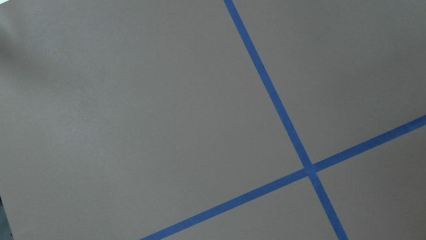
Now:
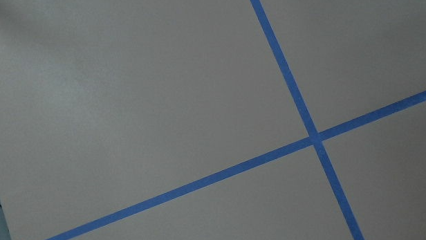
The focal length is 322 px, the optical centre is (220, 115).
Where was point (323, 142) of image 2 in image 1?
[317, 173]
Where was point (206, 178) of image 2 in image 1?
[208, 211]
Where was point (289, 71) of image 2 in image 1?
[282, 106]
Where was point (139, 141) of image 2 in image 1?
[143, 177]
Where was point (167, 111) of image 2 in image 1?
[169, 148]
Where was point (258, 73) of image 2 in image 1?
[253, 109]
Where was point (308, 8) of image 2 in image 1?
[297, 46]
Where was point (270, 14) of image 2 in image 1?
[261, 53]
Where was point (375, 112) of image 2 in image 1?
[366, 143]
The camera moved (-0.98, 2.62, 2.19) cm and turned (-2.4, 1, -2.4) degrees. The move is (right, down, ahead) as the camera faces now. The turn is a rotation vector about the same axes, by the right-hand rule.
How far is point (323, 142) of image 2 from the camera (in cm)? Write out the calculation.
Same point in image 1: (317, 173)
Lens distortion: small
Corrected for the turn = (317, 173) rotated by (2.4, -1, 2.4) degrees = (308, 163)
Shift in y = 163 - 142 = 21 px
Pixels from centre = 163 - 115 = 48 px
Depth = (focal length * move down - pixels from centre * move ahead) / shift = (322 * 2.62 - 48 * 2.19) / 21 = (843.64 - 105.12) / 21 = 738.52 / 21 = 35.2 cm
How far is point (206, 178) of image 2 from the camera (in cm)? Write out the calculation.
Same point in image 1: (208, 211)
Lens distortion: small
Corrected for the turn = (208, 211) rotated by (2.4, -1, 2.4) degrees = (199, 196)
Shift in y = 196 - 178 = 18 px
Pixels from centre = 196 - 115 = 81 px
Depth = (focal length * move down - pixels from centre * move ahead) / shift = (322 * 2.62 - 81 * 2.19) / 18 = (843.64 - 177.39) / 18 = 666.25 / 18 = 37.0 cm
